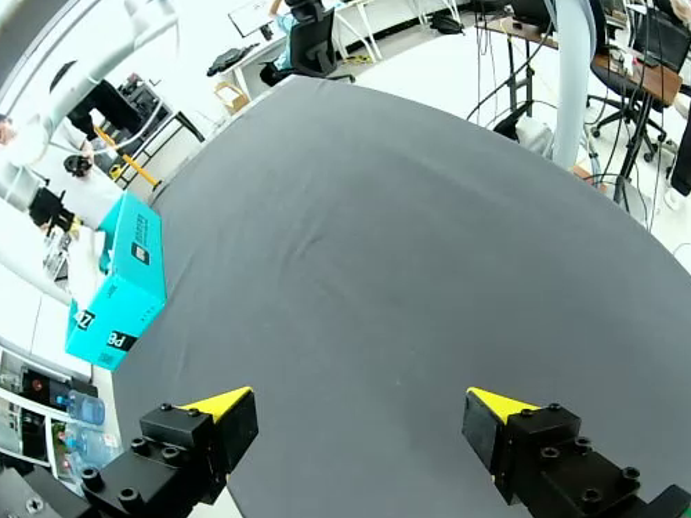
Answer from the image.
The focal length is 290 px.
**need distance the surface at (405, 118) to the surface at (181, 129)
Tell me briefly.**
Around 124.1 inches.

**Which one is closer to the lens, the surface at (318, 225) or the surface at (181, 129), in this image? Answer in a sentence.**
The surface at (318, 225) is closer to the camera.

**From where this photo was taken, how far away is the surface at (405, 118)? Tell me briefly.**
20.9 inches from the camera.

